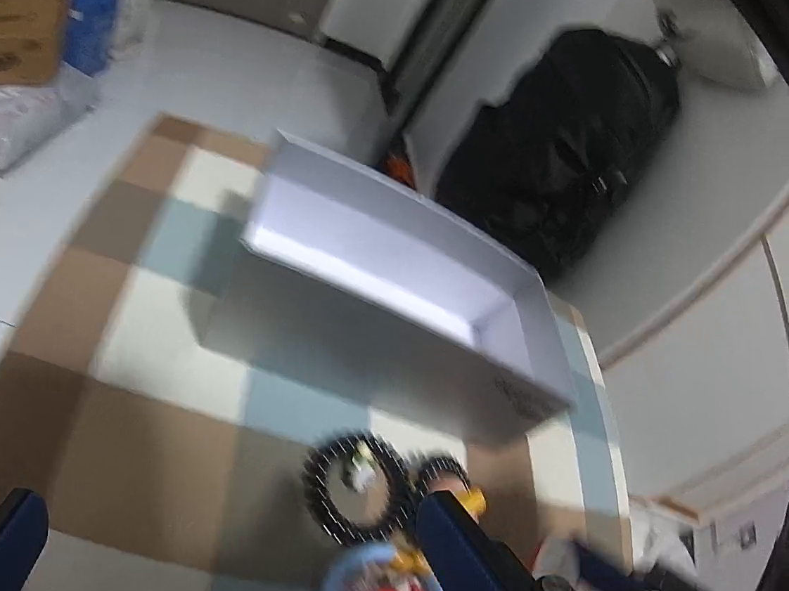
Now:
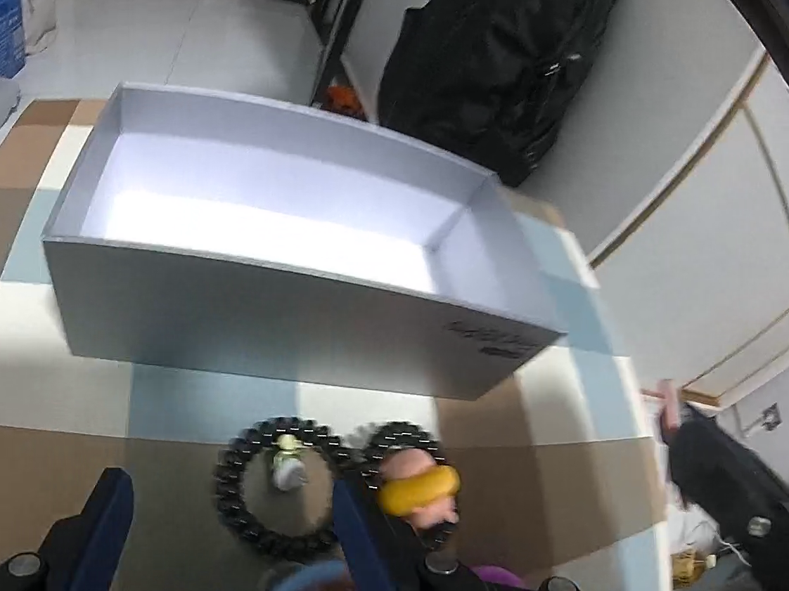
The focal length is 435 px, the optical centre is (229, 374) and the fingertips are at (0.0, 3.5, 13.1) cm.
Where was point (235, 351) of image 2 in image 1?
[331, 371]
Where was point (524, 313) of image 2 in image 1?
[548, 389]
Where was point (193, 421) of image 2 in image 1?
[292, 420]
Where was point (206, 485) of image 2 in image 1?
[297, 474]
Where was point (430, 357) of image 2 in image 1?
[470, 407]
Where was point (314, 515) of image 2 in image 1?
[373, 513]
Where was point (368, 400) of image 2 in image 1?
[419, 432]
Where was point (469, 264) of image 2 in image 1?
[507, 346]
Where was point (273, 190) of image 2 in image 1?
[366, 250]
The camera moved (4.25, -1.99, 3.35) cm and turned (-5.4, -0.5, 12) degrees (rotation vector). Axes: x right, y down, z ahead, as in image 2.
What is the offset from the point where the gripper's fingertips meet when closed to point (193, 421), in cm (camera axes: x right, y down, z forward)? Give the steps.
Same point in image 1: (292, 420)
Lens distortion: small
Without the rotation = (292, 420) rotated by (5.4, 0.5, -12) degrees = (299, 365)
Disparity in x = 299 - 193 = 106 px
Pixels from centre = 299 - 229 = 70 px
Depth = (focal length × move right - pixels from centre × move ahead) / disparity = (435 × 4.25 - 70 × 3.35) / 106 = (1848.75 - 234.5) / 106 = 1614.25 / 106 = 15.2 cm
Right of the camera = (x - centre x) × depth / focal length = (193 - 229) × 15.2 / 435 = -1.3 cm
Down from the camera = (y - centre y) × depth / focal length = (421 - 374) × 15.2 / 435 = 1.6 cm
Offset = (right, down, depth) - fingertips = (-1.3, 1.6, 15.2) - (0.0, 3.5, 13.1) = (-1.3, -1.9, 2.1) cm
Is that point where the fingertips would close? no
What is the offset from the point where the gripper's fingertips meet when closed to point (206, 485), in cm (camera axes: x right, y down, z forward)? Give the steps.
Same point in image 1: (297, 474)
Lens distortion: small
Without the rotation = (297, 474) rotated by (5.4, 0.5, -12) degrees = (315, 416)
Disparity in x = 315 - 206 = 109 px
Pixels from centre = 315 - 229 = 86 px
Depth = (focal length × move right - pixels from centre × move ahead) / disparity = (435 × 4.25 - 86 × 3.35) / 109 = (1848.75 - 288.1) / 109 = 1560.65 / 109 = 14.3 cm
Right of the camera = (x - centre x) × depth / focal length = (206 - 229) × 14.3 / 435 = -0.8 cm
Down from the camera = (y - centre y) × depth / focal length = (485 - 374) × 14.3 / 435 = 3.6 cm
Offset = (right, down, depth) - fingertips = (-0.8, 3.6, 14.3) - (0.0, 3.5, 13.1) = (-0.8, 0.1, 1.2) cm
Is that point where the fingertips would close? maybe
